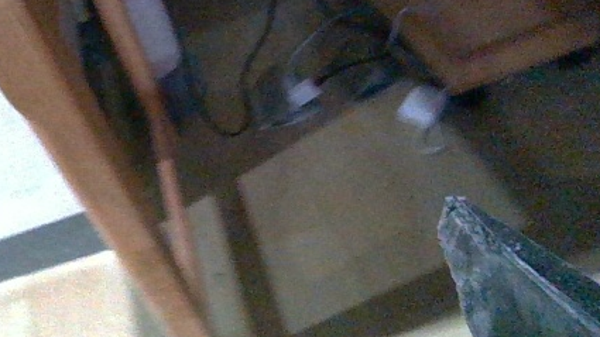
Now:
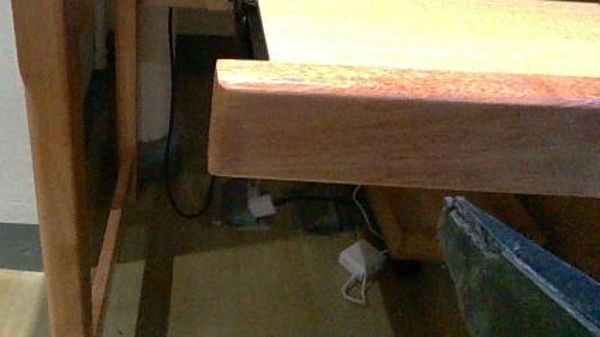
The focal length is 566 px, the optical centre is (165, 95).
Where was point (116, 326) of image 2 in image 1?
[212, 270]
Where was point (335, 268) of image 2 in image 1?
[400, 124]
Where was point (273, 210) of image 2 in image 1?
[316, 92]
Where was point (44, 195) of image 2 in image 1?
[99, 213]
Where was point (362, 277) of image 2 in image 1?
[431, 122]
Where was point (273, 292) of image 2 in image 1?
[349, 173]
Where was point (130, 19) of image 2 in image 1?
out of view
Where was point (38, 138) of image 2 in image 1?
[67, 163]
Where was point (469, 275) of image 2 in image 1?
on the gripper
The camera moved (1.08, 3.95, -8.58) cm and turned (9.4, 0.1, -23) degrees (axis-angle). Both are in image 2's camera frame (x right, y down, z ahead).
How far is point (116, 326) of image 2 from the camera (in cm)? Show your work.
Match in image 1: (212, 270)
Lens distortion: small
Corrected for the turn = (212, 270) rotated by (-9.4, -0.1, 23) degrees = (118, 380)
Disparity in y = 380 - 326 = 54 px
Pixels from centre = 380 - 95 = 285 px
Depth = (focal length * move down - pixels from centre * move ahead) / disparity = (566 * 3.95 - 285 * (-8.58)) / 54 = (2235.7 - (-2445.3)) / 54 = 4681 / 54 = 86.7 cm
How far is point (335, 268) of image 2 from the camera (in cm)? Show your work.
Match in image 1: (400, 124)
Lens distortion: small
Corrected for the turn = (400, 124) rotated by (-9.4, -0.1, 23) degrees = (357, 310)
Disparity in y = 310 - 268 = 42 px
Pixels from centre = 310 - 95 = 215 px
Depth = (focal length * move down - pixels from centre * move ahead) / disparity = (566 * 3.95 - 215 * (-8.58)) / 42 = (2235.7 - (-1844.7)) / 42 = 4080.4 / 42 = 97.2 cm
